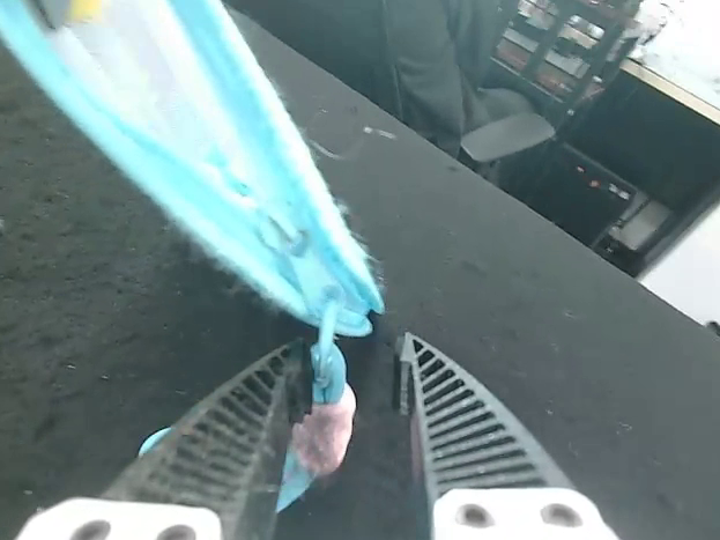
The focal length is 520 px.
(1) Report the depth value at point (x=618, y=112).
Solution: 153.4 cm.
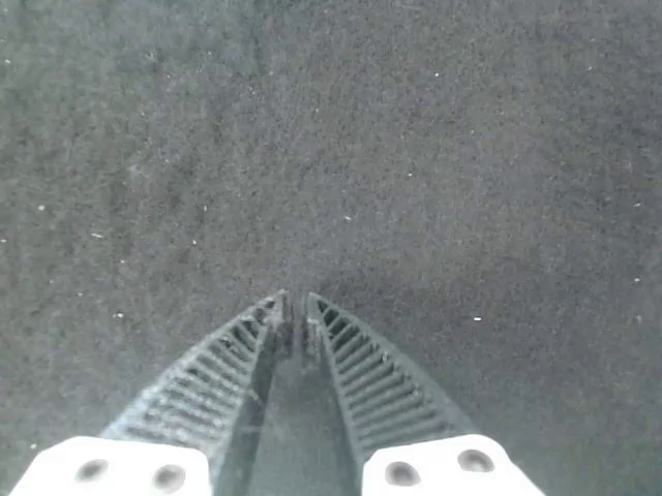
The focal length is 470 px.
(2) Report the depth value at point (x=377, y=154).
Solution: 14.9 cm.
